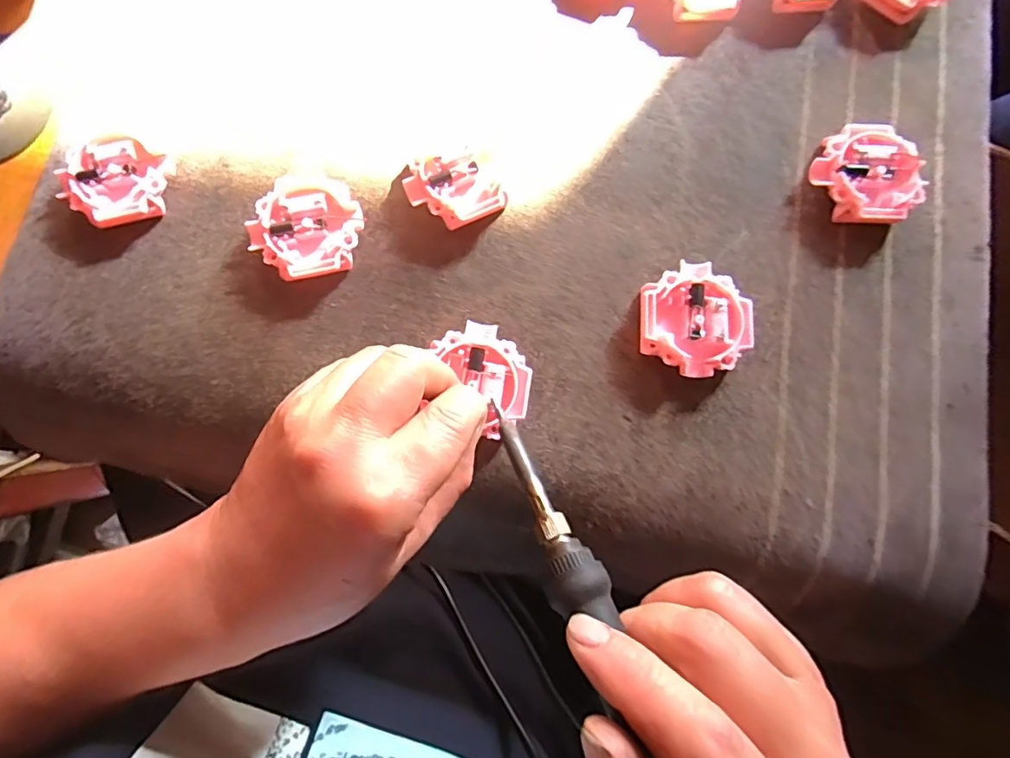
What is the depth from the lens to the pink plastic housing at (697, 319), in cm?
25.5
